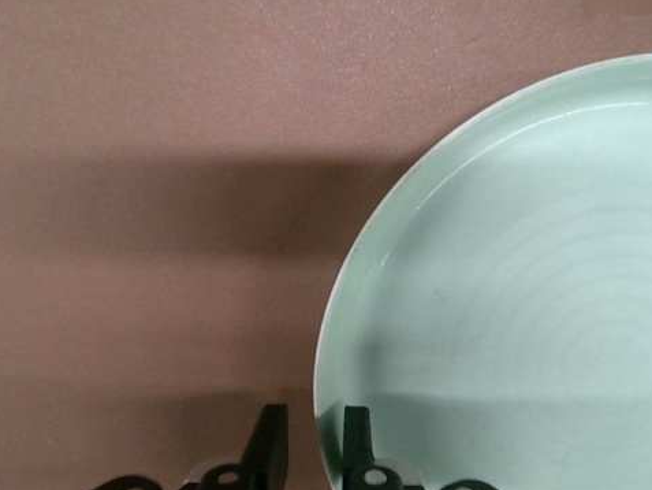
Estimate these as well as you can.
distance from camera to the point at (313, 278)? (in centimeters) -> 16.0 centimeters
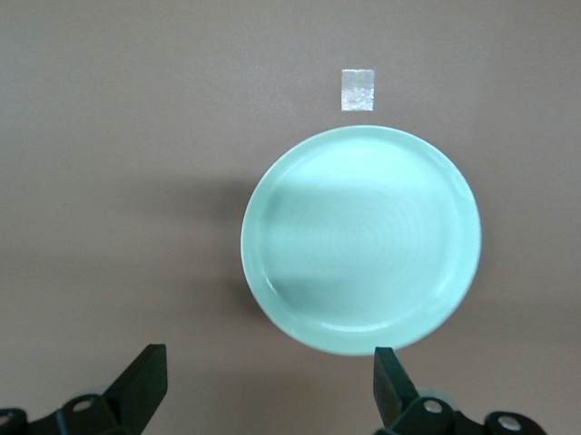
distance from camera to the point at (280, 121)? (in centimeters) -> 27.2 centimeters
